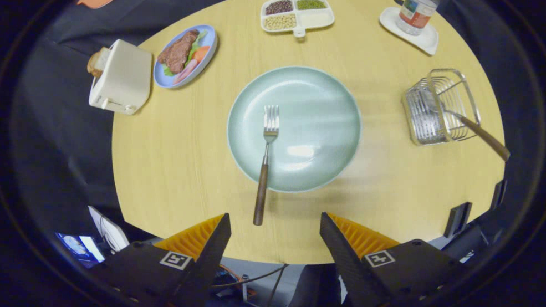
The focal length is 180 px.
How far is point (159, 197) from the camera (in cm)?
33.4
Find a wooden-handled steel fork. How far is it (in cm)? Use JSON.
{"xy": [264, 163], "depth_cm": 26.0}
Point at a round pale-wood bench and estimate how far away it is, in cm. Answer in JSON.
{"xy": [180, 158], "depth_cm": 32.6}
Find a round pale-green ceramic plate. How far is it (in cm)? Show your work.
Pixel: (319, 119)
Edge pixels: (226, 129), (361, 129)
Apparent size = 361 - 226 = 135 px
Actual size ~ 20.6 cm
Depth = focal length * actual size / apparent size = 180 * 20.6 / 135 = 27.5 cm
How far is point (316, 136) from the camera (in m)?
0.26
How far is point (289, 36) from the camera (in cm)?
31.0
